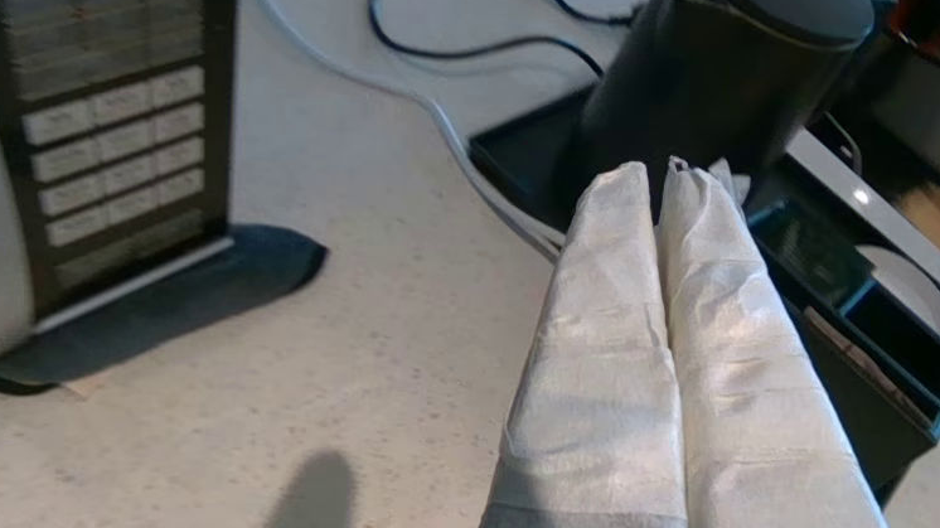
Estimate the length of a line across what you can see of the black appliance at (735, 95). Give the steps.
True size ≈ 11.3 cm
Edges: (628, 32), (794, 130)
Apparent size = √((794 - 628)² + (130 - 32)²) = 193 px
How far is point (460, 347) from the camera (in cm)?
48.0
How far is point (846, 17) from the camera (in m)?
0.445
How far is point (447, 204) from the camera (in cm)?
55.3
